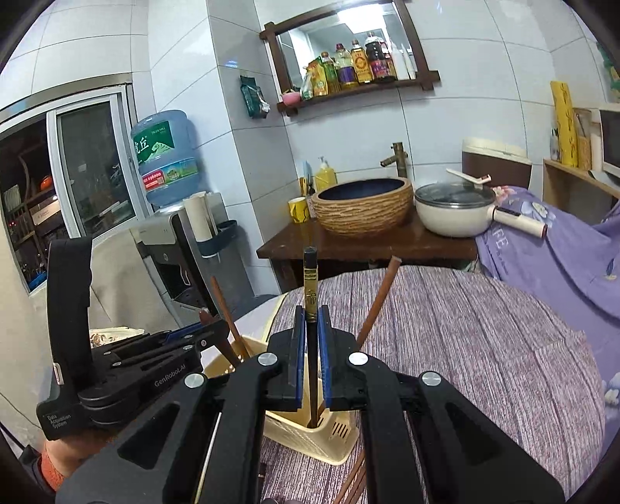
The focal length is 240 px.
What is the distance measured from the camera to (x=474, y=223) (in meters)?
0.561

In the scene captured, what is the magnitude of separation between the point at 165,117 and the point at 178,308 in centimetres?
87.4

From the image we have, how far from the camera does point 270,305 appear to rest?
0.558m

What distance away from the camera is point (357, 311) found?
1.550 feet

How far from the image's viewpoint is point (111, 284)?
77.0 centimetres

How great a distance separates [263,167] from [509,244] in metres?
0.967

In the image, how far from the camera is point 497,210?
0.516 metres

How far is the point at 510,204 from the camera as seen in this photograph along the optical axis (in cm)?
51.6

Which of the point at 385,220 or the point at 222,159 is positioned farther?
the point at 222,159

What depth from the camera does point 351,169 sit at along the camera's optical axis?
108.9 centimetres

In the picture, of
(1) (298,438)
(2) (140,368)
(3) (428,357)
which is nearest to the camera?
(2) (140,368)

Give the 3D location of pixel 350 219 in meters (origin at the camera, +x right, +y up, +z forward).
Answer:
(0.131, 0.098, 0.747)

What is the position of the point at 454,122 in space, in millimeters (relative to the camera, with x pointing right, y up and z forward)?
(624, 550, 782)

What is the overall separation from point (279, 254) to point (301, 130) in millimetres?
653

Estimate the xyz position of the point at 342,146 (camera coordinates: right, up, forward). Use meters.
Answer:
(0.157, 0.493, 1.052)

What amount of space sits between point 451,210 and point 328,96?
0.705 meters

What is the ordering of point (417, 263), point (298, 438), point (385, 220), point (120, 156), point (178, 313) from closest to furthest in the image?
1. point (298, 438)
2. point (417, 263)
3. point (385, 220)
4. point (120, 156)
5. point (178, 313)

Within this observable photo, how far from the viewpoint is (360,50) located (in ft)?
2.381

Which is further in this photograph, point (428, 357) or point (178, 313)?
point (178, 313)

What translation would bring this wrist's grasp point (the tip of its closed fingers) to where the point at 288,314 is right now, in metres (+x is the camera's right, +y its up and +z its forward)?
(-0.047, -0.102, 0.373)

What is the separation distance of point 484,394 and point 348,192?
0.905 meters

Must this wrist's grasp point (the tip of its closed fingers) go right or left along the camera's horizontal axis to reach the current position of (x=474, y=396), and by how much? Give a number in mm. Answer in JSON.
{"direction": "right", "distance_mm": 228}

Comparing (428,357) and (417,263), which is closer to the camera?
(428,357)

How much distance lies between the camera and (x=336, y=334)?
0.098 metres

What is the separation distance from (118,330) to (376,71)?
4.096 ft

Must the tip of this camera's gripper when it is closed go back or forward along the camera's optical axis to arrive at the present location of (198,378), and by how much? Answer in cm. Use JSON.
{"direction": "back", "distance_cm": 6.3}

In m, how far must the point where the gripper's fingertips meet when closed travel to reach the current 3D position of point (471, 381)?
0.307
